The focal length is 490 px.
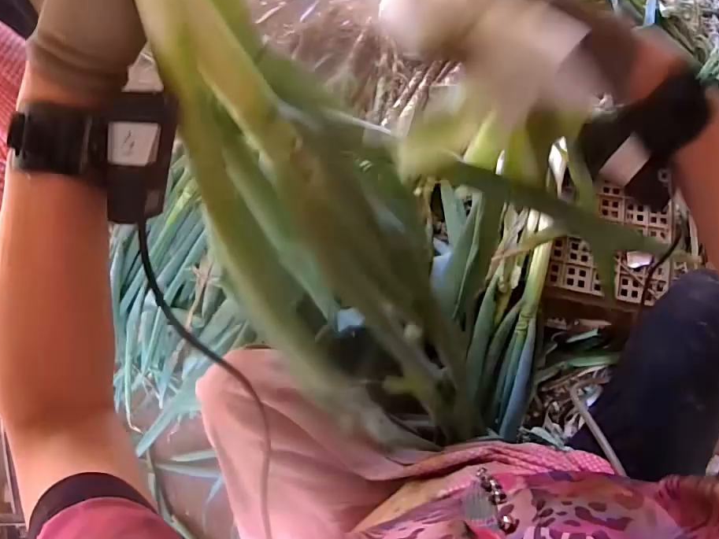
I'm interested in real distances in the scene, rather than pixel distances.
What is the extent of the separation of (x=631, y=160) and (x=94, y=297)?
1.037ft

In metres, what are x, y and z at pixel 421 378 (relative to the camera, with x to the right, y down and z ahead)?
(0.066, 0.115, 0.500)

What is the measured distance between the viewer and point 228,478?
542mm

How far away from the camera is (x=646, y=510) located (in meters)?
0.230

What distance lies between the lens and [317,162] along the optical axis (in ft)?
1.088

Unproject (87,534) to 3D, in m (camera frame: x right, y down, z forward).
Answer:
(-0.119, 0.122, 0.168)

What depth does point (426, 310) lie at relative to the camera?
496 millimetres

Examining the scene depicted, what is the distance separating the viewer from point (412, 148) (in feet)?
1.008

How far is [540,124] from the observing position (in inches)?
12.66

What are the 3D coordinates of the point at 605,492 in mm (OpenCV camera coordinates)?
(163, 147, 264)

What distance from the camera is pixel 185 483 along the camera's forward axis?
1049mm

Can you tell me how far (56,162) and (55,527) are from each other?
0.589ft

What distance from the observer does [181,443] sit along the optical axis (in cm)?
106.7

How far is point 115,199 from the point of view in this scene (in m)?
0.226
